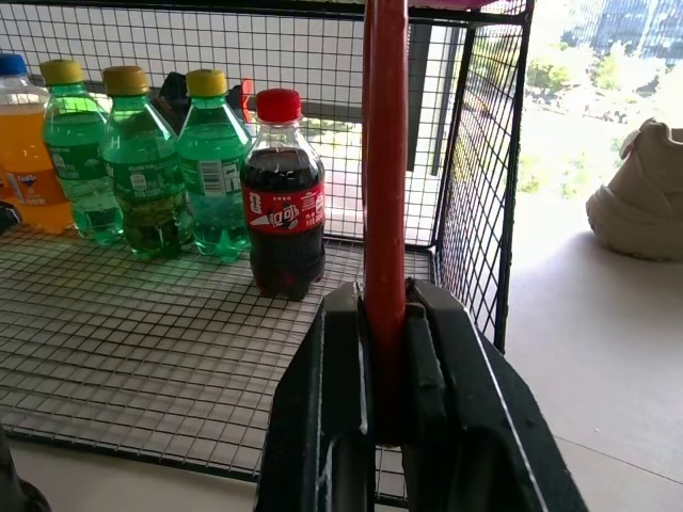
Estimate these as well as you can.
1. Work out how far the spot at pixel x=432, y=277 is from the camera's viewpoint.
39.0 centimeters.
2. Work out how far the spot at pixel x=407, y=337 is from the camera's viewpoint.
7.1 centimeters.
3. Work out how far the spot at pixel x=117, y=194 is from the camera's viewpoint.
34.8 centimeters.
4. Work out how far the spot at pixel x=323, y=325 is from the camera's viewpoint.
7.3 centimeters.
5. Work out how far the spot at pixel x=556, y=266 is from the camera's viewpoint.
42.3 centimeters.
6. Work out how far the spot at pixel x=392, y=188 is from the camera's viewpoint.
7.0 centimeters.
7. depth from camera for the spot at pixel x=89, y=227
38.9 centimeters.
8. how far apart the spot at pixel x=323, y=325 and the spot at pixel x=432, y=277
33.0 centimeters.
